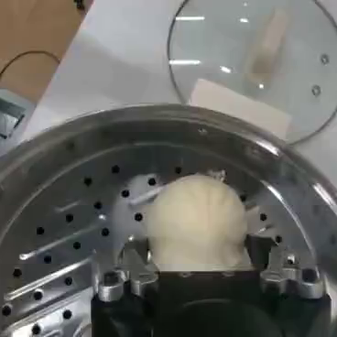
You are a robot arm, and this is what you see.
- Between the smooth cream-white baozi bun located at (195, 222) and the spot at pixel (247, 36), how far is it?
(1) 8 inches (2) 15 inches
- 2
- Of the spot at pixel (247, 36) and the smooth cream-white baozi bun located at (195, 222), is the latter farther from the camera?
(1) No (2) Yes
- 1
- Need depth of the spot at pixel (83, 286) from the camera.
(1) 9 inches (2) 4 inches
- 1
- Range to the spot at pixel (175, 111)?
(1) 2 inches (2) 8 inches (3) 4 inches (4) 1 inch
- 2
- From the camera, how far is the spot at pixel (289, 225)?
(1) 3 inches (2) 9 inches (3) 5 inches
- 2
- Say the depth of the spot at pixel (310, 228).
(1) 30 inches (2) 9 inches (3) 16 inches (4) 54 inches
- 2
